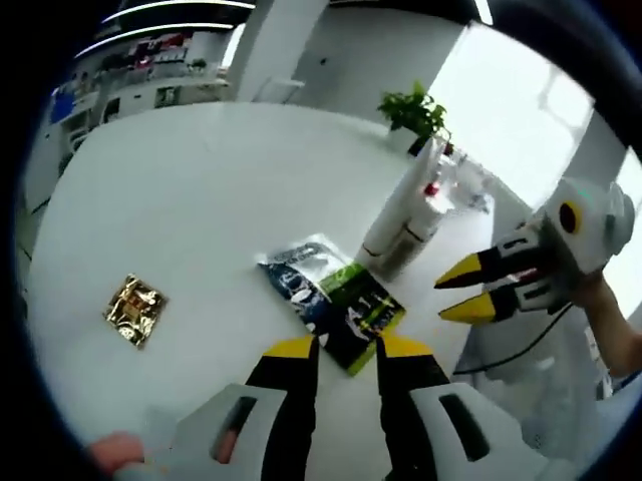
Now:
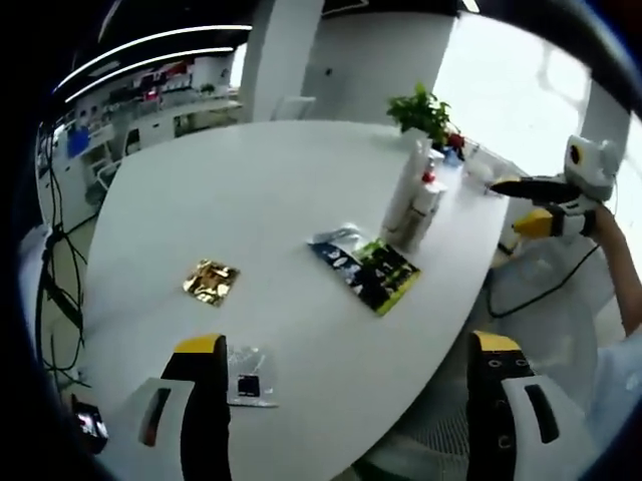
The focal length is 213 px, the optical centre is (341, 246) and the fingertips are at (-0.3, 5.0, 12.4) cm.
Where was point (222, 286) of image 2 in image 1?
[146, 318]
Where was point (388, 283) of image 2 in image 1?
[364, 327]
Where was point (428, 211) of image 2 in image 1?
[427, 236]
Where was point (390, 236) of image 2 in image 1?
[371, 261]
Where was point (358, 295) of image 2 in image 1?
[324, 345]
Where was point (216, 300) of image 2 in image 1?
[138, 338]
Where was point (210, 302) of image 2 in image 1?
[132, 340]
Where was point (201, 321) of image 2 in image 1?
[118, 366]
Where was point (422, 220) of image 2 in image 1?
[418, 246]
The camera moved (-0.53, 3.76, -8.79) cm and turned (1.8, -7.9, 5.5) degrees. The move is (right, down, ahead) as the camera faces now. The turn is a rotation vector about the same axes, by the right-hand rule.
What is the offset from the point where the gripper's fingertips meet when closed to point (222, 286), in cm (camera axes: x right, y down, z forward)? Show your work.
Same point in image 1: (146, 318)
Lens distortion: too large to triangulate
Estimated depth ≈ 23.7 cm
Right of the camera ≈ -15.3 cm
Down from the camera ≈ 5.1 cm
From the fingertips = (right, down, depth) − fingertips = (-15.3, 5.1, 23.7) − (-0.3, 5.0, 12.4) = (-15.0, 0.1, 11.3) cm
Would the fingertips close on that exact spot? no
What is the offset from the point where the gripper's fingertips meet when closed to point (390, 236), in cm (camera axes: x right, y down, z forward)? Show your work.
Same point in image 1: (371, 261)
Lens distortion: small
Corrected for the turn = (371, 261) rotated by (-1.8, 7.9, -5.5) degrees = (404, 264)
Disparity in y = 264 − 236 = 28 px
Pixels from centre = 264 − 246 = 18 px
Depth = (focal length × move down − pixels from centre × move ahead) ÷ disparity = (213 × 3.76 − 18 × (-8.79)) ÷ 28 = (800.88 − (-158.22)) ÷ 28 = 959.1 ÷ 28 = 34.3 cm
Right of the camera ≈ 8.0 cm
Down from the camera ≈ -1.5 cm
From the fingertips = (right, down, depth) − fingertips = (8.0, -1.5, 34.3) − (-0.3, 5.0, 12.4) = (8.3, -6.5, 21.9) cm
Would the fingertips close on that exact spot? no
